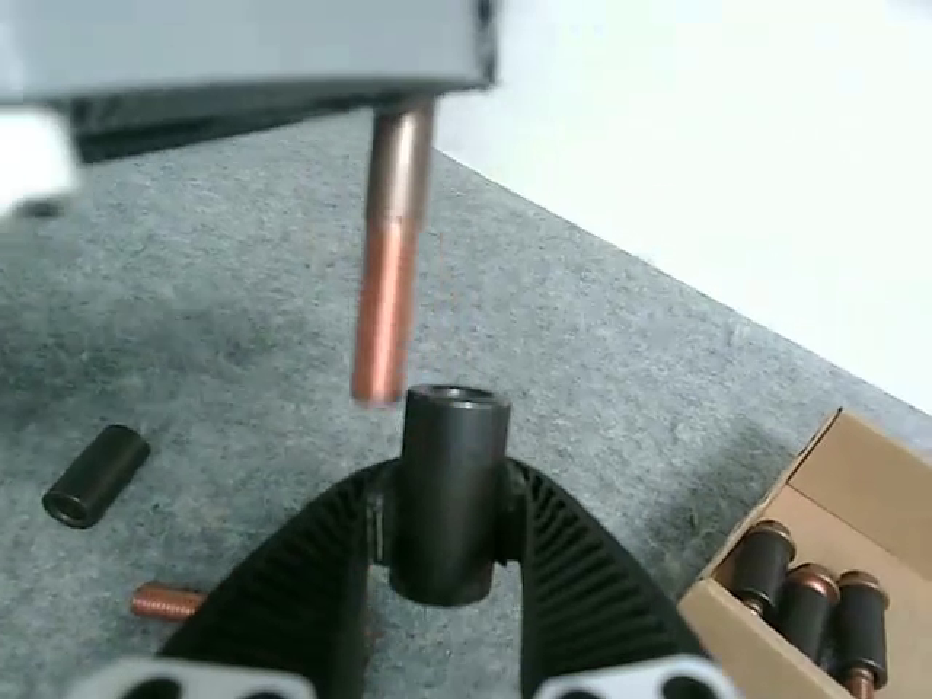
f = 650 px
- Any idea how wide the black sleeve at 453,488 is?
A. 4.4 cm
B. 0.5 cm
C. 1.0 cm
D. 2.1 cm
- D. 2.1 cm
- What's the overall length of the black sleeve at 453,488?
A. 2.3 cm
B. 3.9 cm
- B. 3.9 cm
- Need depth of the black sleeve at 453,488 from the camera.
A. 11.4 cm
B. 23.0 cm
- A. 11.4 cm
